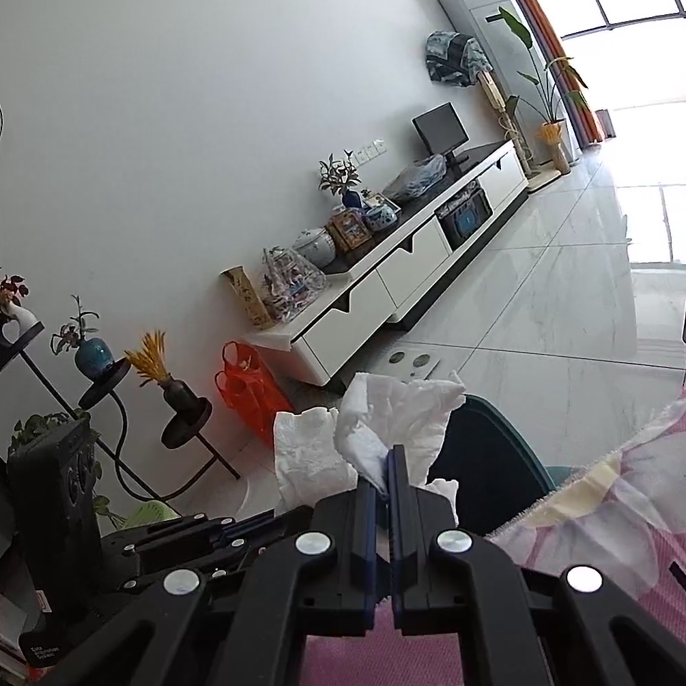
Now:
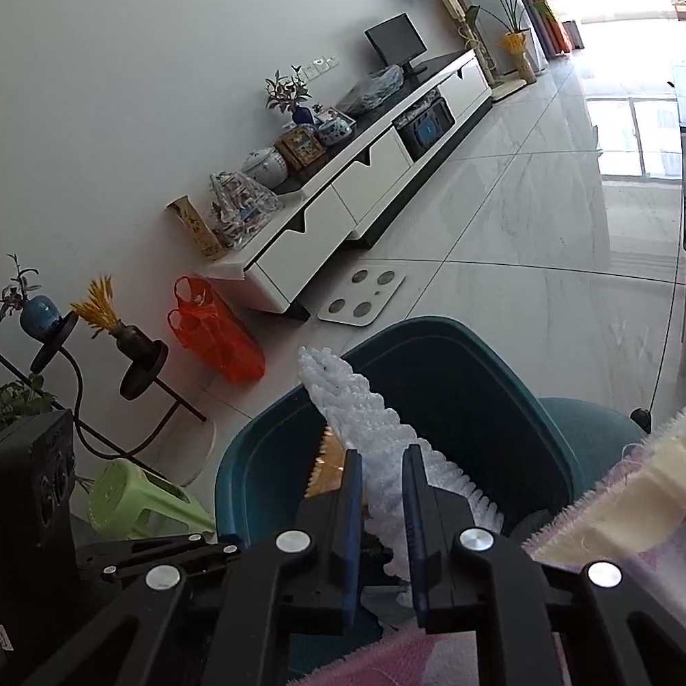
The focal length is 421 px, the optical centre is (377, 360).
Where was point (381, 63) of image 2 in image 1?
[426, 151]
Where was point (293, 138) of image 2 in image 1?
[342, 221]
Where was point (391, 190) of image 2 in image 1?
[430, 277]
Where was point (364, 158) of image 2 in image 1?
[407, 245]
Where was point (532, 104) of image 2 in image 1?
[566, 194]
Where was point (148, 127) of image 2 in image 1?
[209, 195]
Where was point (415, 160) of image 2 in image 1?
[454, 249]
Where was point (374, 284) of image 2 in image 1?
[410, 365]
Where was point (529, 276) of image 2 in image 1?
[553, 364]
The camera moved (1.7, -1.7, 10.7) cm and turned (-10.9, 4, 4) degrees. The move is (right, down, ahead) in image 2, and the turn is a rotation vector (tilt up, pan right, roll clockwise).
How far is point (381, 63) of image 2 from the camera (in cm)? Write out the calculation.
In image 1: (426, 151)
Lens distortion: too large to triangulate
Depth ≈ 197.3 cm
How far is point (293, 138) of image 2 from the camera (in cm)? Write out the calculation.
In image 1: (342, 221)
Lens distortion: too large to triangulate
Depth ≈ 155.5 cm
